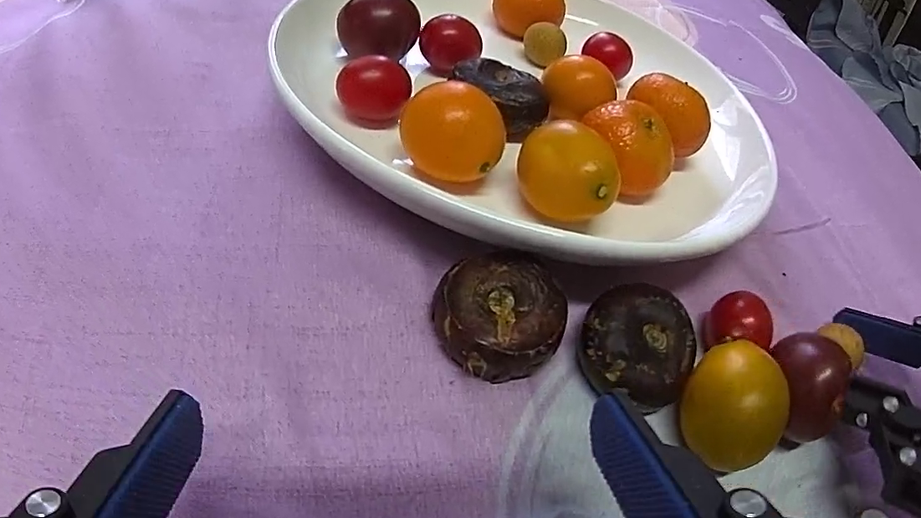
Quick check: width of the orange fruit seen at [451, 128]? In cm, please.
3.7
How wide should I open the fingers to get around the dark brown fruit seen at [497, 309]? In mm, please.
41
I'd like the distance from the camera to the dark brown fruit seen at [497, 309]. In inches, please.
5.9
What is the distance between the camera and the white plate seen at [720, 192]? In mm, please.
207
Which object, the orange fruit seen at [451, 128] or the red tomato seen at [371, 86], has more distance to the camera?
red tomato
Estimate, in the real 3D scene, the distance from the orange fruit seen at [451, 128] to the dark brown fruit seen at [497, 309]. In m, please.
0.065
